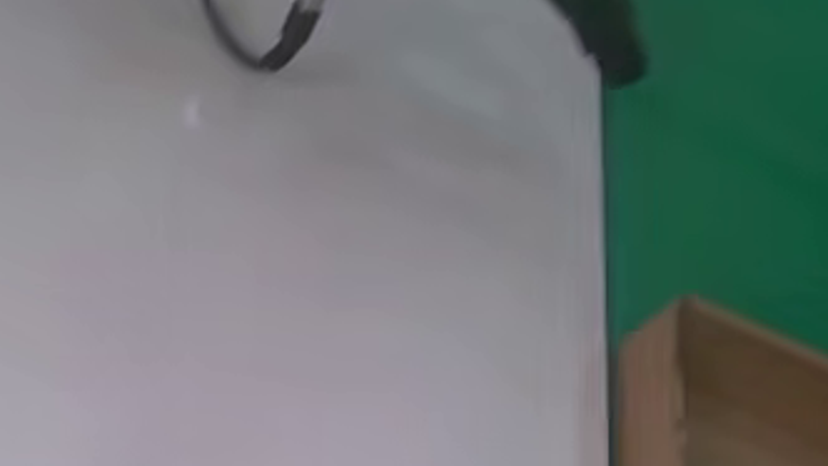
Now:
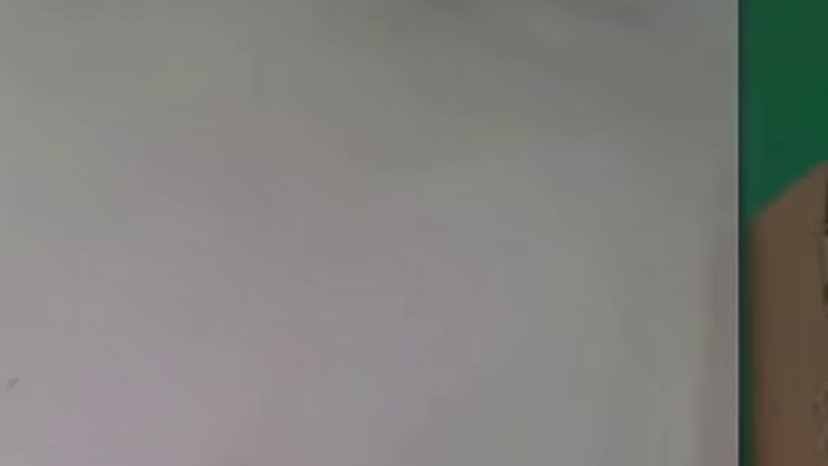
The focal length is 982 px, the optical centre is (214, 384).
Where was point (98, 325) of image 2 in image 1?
out of view
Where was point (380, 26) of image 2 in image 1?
[282, 179]
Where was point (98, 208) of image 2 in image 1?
[27, 363]
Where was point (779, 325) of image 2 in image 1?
[640, 451]
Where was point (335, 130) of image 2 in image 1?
[243, 281]
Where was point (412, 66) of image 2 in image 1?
[312, 216]
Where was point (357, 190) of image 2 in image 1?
[264, 337]
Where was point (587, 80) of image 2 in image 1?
[469, 225]
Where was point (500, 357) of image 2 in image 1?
out of view
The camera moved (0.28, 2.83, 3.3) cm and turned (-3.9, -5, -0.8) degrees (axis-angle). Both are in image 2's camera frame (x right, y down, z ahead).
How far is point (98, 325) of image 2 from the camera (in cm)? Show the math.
Same point in image 1: out of view, so can't triangulate
Depth ~ 33.2 cm
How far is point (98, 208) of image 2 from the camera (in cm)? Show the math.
Same point in image 1: (27, 363)
Lens distortion: small
Without the rotation = (27, 363) rotated by (3.9, 5, 0.8) degrees = (115, 295)
Disparity in y = 295 - 208 = 87 px
Pixels from centre = 295 - 384 = -89 px
Depth = (focal length * move down - pixels from centre * move ahead) / disparity = (982 * 2.83 - (-89) * 3.3) / 87 = (2779.06 - (-293.7)) / 87 = 3072.76 / 87 = 35.3 cm
